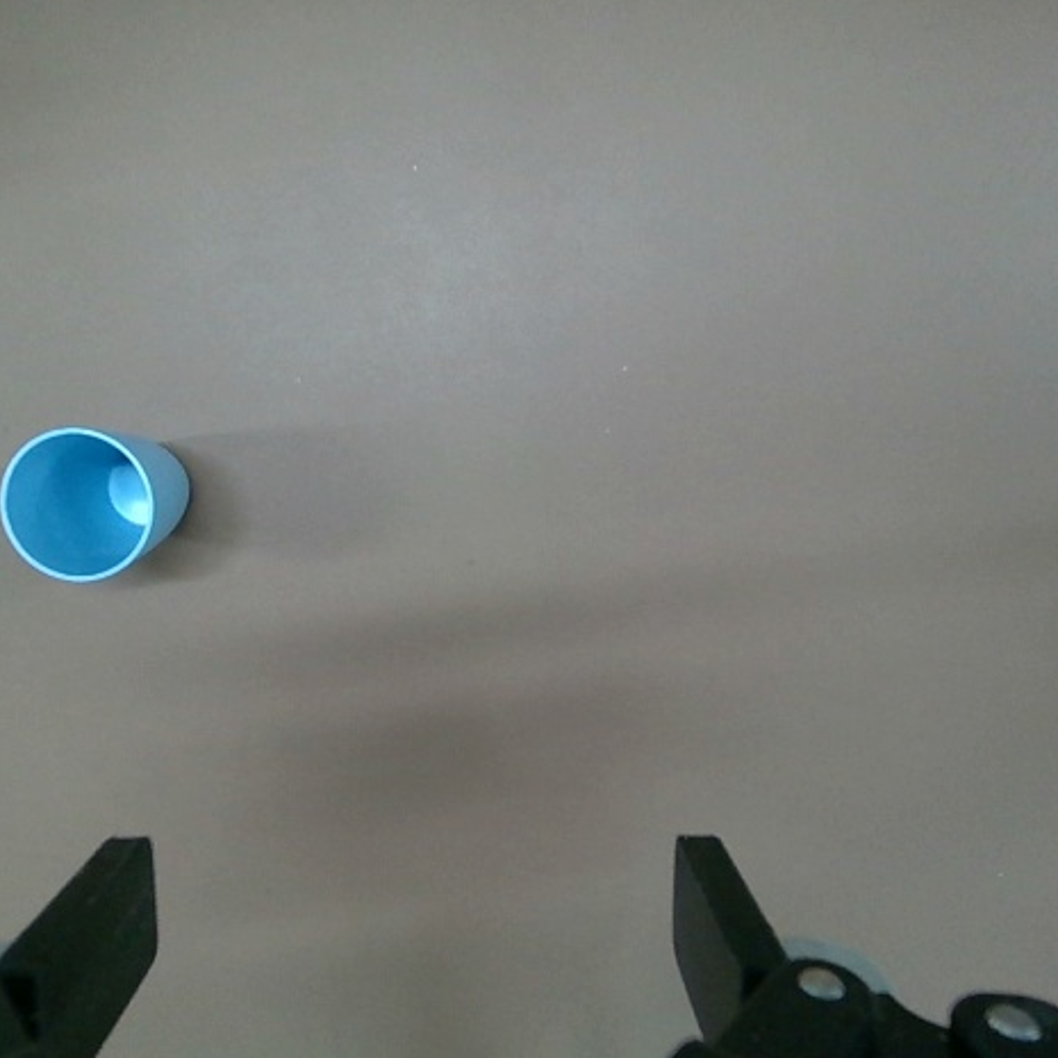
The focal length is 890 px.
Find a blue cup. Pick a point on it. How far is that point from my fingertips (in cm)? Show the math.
Where the fingertips would meet: pixel (418, 855), depth: about 16.4 cm
Blue cup: pixel (94, 499), depth: about 54.3 cm
Forward = object depth - fingertip depth = 54.3 - 16.4 = 37.9 cm
Right of the fingertips: about -22.4 cm
Down from the fingertips: about -7.6 cm
Straight-line distance = sqrt(forward^2 + right^2 + down^2) = sqrt(37.9^2 + (-22.4)^2 + (-7.6)^2) = 44.7 cm
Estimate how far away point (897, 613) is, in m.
0.582
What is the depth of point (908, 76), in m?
0.532
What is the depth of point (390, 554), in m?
0.569
